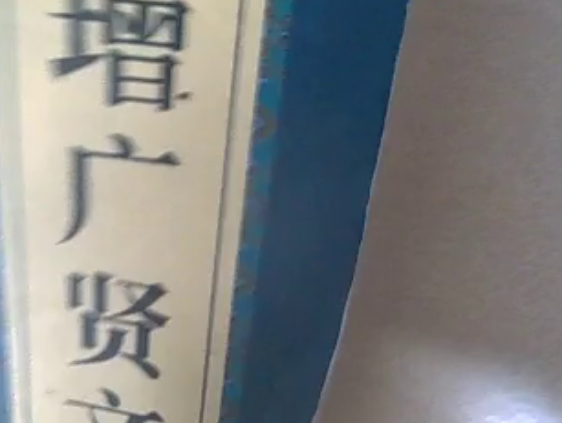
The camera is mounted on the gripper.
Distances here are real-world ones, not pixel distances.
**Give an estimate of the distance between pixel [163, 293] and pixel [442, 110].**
Approximately 1.9 in.

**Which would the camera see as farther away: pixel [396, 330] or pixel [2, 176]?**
Pixel [396, 330].

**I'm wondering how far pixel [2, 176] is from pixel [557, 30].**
Approximately 2.7 in.

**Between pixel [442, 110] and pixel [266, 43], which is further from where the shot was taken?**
Pixel [442, 110].

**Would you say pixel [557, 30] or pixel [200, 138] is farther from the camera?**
Pixel [557, 30].

